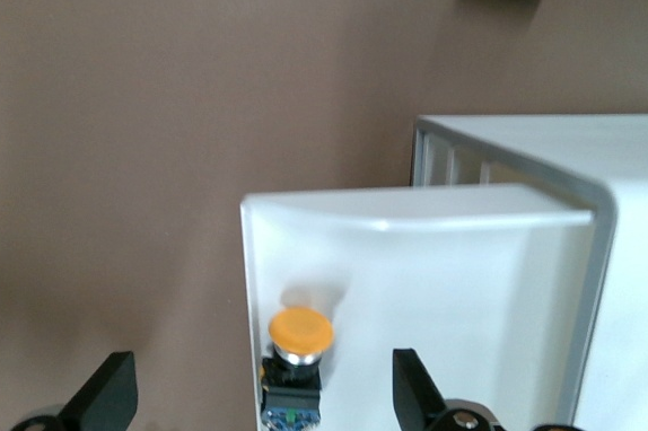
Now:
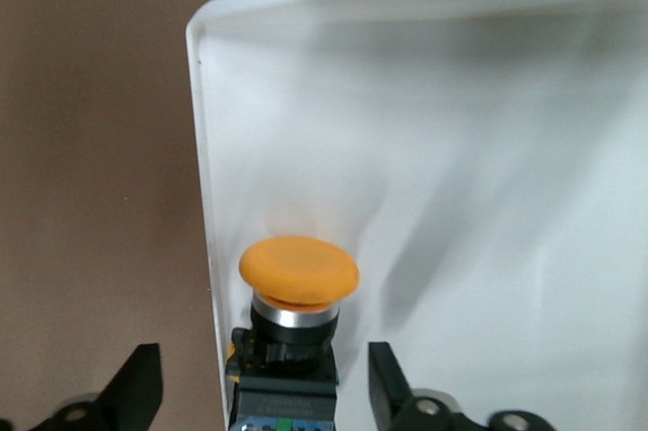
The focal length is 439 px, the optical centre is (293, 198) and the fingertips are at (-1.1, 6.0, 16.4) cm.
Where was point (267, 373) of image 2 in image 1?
[283, 385]
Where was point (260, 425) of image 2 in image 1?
[278, 412]
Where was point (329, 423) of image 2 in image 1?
[316, 411]
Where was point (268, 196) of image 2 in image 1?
[282, 285]
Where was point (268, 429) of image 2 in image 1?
[282, 414]
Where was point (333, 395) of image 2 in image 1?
[318, 396]
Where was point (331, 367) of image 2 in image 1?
[317, 380]
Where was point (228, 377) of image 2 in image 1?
[261, 386]
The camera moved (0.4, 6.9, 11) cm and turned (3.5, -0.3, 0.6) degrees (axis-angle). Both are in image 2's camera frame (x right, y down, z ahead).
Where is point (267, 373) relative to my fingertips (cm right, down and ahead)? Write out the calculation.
Same point in image 1: (283, 385)
Lens distortion: too large to triangulate
Estimated depth: about 14.3 cm
Right of the camera = (x - centre x) * depth / focal length = (267 - 293) * 14.3 / 439 = -0.8 cm
Down from the camera = (y - centre y) * depth / focal length = (373 - 198) * 14.3 / 439 = 5.7 cm
Offset = (right, down, depth) - fingertips = (-0.8, 5.7, 14.3) - (-1.1, 6.0, 16.4) = (0.3, -0.3, -2.1) cm
Between the fingers? yes
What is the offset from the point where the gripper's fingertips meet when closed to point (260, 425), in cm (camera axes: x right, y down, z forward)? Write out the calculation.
Same point in image 1: (278, 412)
Lens distortion: small
Corrected for the turn = (278, 412) rotated by (-3.5, 0.3, -0.6) degrees = (282, 446)
Parallax in x = 282 - 260 = 22 px
Pixels from centre = 282 - 293 = -11 px
Depth = (focal length * move right - pixels from centre * move ahead) / parallax = (439 * 0.4 - (-11) * 11) / 22 = (175.6 - (-121)) / 22 = 296.6 / 22 = 13.5 cm
Right of the camera = (x - centre x) * depth / focal length = (260 - 293) * 13.5 / 439 = -1.0 cm
Down from the camera = (y - centre y) * depth / focal length = (425 - 198) * 13.5 / 439 = 7.0 cm
Offset = (right, down, depth) - fingertips = (-1.0, 7.0, 13.5) - (-1.1, 6.0, 16.4) = (0.1, 1.0, -2.9) cm
Between the fingers? maybe
